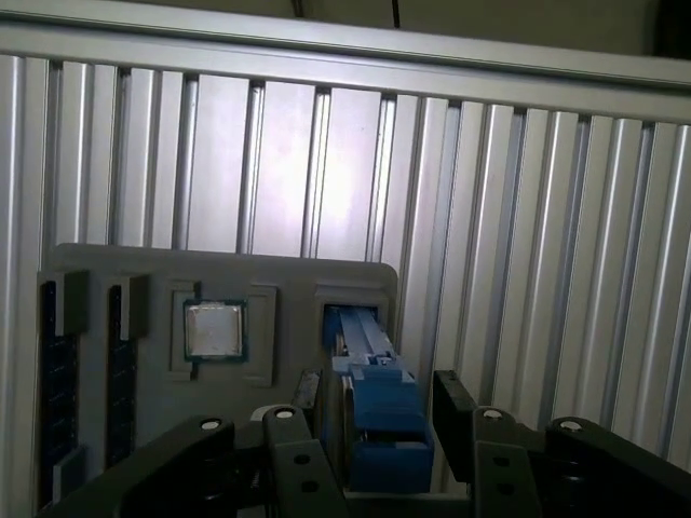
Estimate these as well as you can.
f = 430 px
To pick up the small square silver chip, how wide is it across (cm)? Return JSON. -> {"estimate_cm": 3.5}
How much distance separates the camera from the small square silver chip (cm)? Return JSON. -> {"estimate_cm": 24.3}
